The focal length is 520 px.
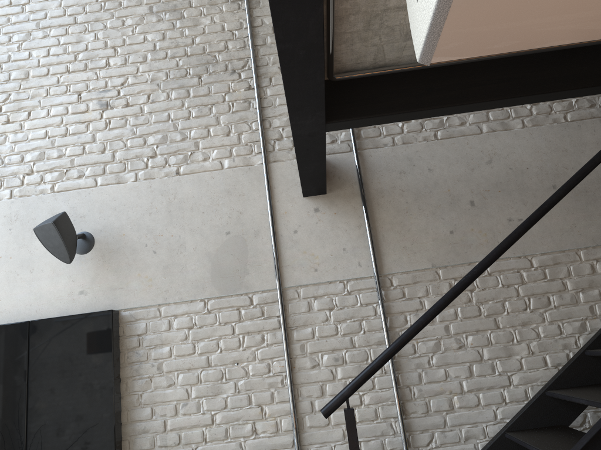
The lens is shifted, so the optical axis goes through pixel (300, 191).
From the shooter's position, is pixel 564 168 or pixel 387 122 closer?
pixel 387 122

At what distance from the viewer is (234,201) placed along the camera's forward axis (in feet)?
10.5

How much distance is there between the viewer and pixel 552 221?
10.1 feet

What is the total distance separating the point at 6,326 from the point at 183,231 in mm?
1119

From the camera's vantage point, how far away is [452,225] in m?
3.09

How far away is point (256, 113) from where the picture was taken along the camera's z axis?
337 centimetres

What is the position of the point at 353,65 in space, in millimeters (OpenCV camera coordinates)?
(221, -528, 2184)

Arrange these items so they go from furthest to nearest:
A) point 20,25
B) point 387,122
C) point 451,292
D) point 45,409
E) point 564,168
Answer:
point 20,25
point 564,168
point 45,409
point 387,122
point 451,292

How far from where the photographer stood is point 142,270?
10.2ft

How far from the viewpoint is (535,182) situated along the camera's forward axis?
3.14 meters

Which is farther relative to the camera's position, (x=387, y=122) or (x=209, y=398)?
(x=209, y=398)

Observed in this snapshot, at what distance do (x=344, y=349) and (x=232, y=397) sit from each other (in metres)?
0.67

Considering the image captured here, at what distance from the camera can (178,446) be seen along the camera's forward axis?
283 cm

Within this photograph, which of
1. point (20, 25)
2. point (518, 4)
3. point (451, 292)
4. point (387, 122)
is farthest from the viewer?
point (20, 25)

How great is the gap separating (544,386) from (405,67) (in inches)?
69.7

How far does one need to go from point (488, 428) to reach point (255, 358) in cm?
131

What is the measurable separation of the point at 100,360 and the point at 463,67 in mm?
2429

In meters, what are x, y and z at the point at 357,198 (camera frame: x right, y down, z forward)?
(0.35, 0.05, 3.17)

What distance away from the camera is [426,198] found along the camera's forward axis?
3.14 metres

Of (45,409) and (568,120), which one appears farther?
(568,120)

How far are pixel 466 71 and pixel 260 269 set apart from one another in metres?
1.60

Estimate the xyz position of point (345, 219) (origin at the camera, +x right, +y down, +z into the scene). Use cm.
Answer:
(27, 17, 313)

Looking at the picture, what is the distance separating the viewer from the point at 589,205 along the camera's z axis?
121 inches
